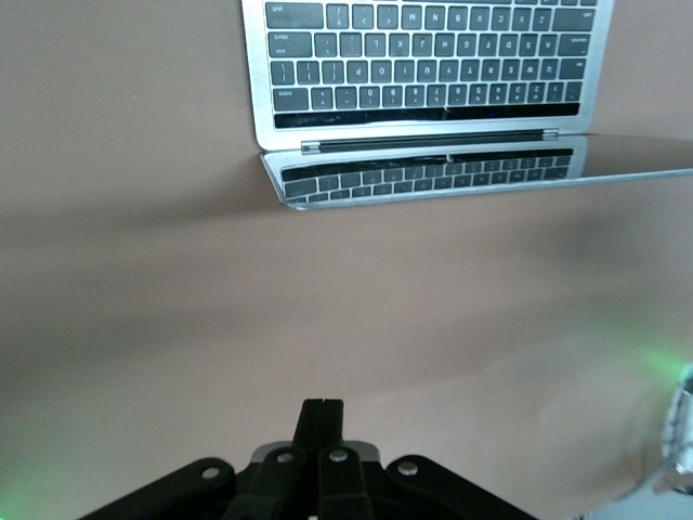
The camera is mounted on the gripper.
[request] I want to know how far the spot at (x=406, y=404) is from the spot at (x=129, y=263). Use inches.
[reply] Close to 12.5 inches.
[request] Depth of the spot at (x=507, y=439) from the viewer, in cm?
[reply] It's about 53.7 centimetres away.
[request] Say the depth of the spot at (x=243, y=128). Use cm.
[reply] Looks like 31.5 centimetres.
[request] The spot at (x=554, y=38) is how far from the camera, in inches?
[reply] It's 13.5 inches away.
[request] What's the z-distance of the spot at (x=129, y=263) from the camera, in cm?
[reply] 33.3 centimetres.
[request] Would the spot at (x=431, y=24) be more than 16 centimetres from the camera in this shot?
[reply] Yep
